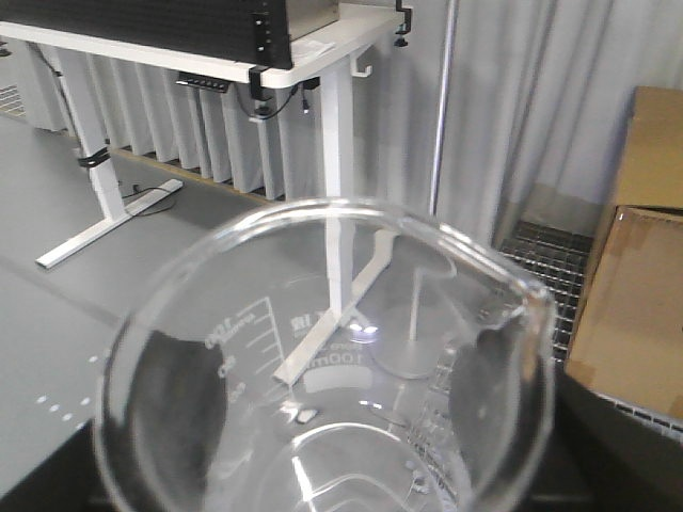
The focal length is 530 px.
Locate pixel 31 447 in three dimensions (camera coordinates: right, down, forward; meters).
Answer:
(-0.772, 0.516, 1.325)

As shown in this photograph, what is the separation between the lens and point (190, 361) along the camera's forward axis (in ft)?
0.338

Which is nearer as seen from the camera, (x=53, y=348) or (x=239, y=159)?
(x=53, y=348)

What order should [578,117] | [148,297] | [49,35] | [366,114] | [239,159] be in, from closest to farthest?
[148,297] → [49,35] → [578,117] → [366,114] → [239,159]

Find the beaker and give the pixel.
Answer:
[320,352]

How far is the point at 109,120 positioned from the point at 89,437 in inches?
109.62

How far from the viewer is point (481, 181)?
169.4cm

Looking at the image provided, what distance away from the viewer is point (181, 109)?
7.414 ft

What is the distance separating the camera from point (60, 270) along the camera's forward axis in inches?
74.99

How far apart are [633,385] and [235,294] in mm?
1215

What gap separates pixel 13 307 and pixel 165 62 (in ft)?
3.719

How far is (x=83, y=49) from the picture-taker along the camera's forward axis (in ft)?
4.019

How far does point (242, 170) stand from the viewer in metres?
2.189

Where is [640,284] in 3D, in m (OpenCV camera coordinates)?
(0.558, 0.082, 0.997)

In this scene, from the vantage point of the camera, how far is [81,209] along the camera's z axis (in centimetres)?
223.6

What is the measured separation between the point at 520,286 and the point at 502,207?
1.710 meters

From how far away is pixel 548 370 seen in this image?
92 mm

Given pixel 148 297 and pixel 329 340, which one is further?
pixel 329 340
